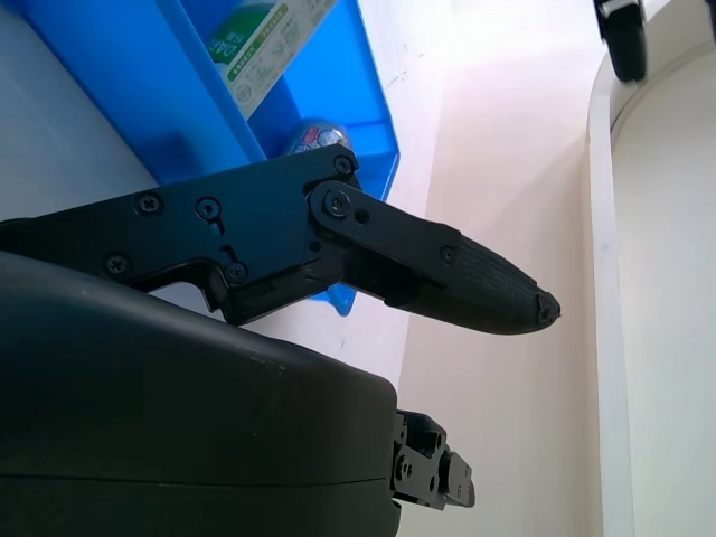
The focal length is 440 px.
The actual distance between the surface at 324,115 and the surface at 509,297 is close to 250 mm.
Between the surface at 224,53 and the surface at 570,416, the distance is 592 mm.
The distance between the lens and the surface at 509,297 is 97 mm.
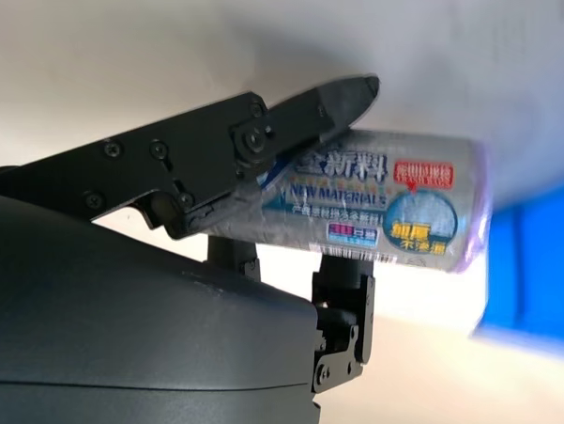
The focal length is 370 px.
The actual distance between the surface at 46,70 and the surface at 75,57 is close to 23 mm.
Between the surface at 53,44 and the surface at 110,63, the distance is 25 mm.
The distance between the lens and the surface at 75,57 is 175 mm.
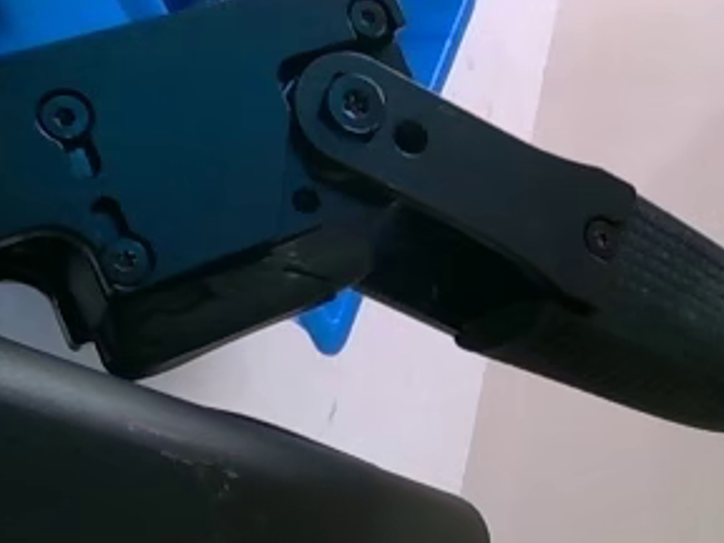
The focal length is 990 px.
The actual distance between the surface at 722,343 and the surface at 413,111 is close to 38 mm.
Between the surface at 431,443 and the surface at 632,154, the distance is 347 mm.
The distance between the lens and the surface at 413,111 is 90 mm.
